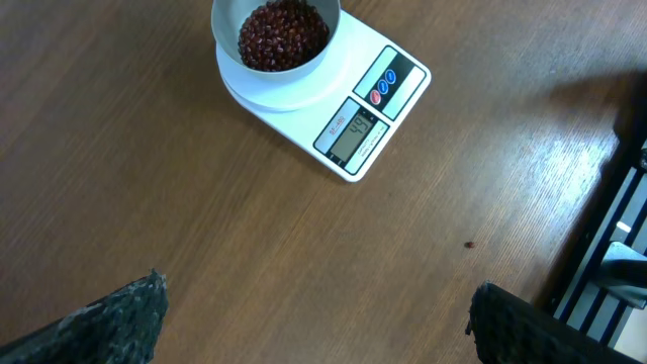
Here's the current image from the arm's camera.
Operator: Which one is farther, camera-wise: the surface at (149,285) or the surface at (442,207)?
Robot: the surface at (442,207)
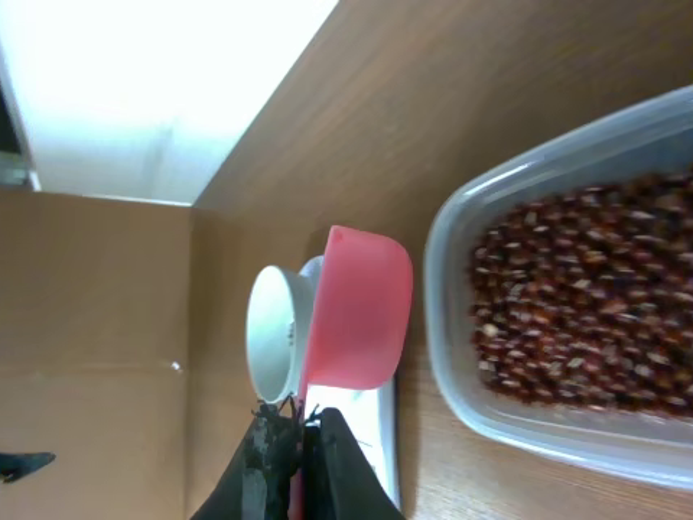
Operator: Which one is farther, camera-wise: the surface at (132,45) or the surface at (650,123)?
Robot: the surface at (132,45)
